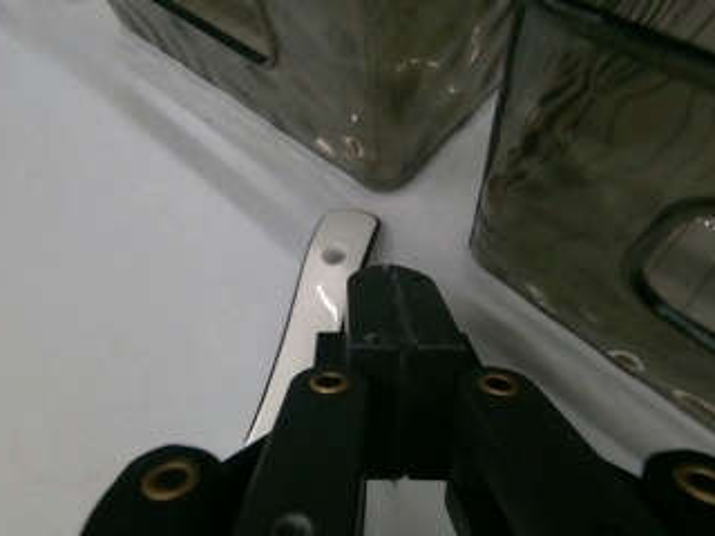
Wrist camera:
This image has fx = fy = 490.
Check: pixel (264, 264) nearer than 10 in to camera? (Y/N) Y
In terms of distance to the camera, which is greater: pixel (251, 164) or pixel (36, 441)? pixel (251, 164)
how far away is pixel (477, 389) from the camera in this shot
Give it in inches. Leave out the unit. 2.6
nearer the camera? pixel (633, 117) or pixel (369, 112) pixel (633, 117)
